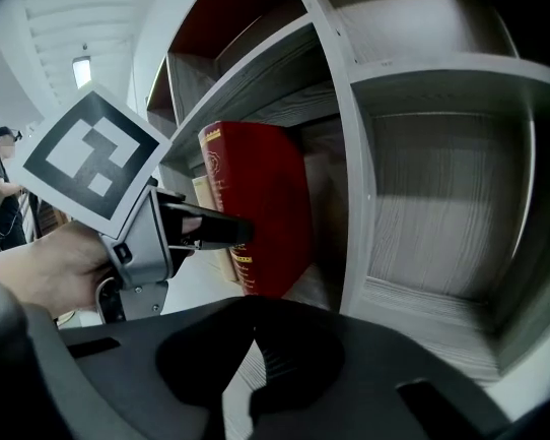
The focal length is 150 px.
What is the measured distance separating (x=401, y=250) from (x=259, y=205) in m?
0.236

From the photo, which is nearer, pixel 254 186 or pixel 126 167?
pixel 126 167

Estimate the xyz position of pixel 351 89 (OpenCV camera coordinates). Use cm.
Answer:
(5.5, -8.9, 8.2)

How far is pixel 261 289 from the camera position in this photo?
20.7 cm

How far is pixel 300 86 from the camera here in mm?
186

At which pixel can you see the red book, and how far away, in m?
(266, 202), 0.197 m

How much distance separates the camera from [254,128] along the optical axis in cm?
17.0

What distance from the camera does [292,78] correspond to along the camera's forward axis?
0.160m

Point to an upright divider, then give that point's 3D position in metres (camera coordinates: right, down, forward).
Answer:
(356, 161), at (0.059, -0.042, 0.101)

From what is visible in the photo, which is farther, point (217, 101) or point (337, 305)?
point (337, 305)

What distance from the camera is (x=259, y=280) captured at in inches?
7.97

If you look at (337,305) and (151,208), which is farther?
(337,305)

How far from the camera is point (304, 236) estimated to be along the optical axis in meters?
0.279

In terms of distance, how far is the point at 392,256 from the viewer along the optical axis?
0.737ft

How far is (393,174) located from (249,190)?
20.1 centimetres

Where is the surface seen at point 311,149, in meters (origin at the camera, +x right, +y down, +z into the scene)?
(0.063, -0.120, 0.249)

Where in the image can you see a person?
(2, 145)

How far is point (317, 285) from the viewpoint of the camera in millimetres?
264

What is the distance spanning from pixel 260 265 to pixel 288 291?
101mm

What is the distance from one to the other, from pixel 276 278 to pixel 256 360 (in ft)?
0.385
